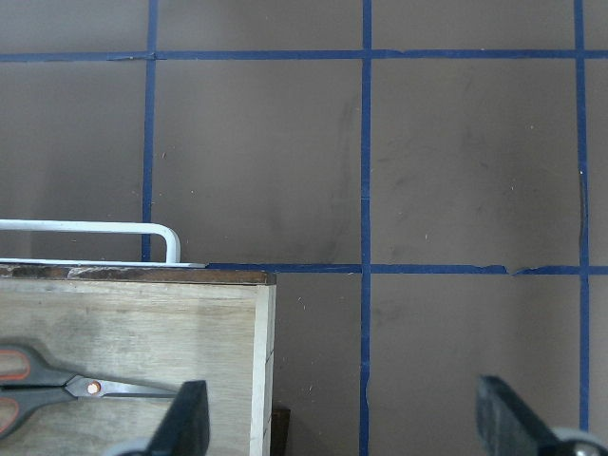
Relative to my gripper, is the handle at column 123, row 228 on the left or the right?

Left

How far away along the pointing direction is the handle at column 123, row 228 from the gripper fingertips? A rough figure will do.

18cm

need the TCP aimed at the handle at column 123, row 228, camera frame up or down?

Up

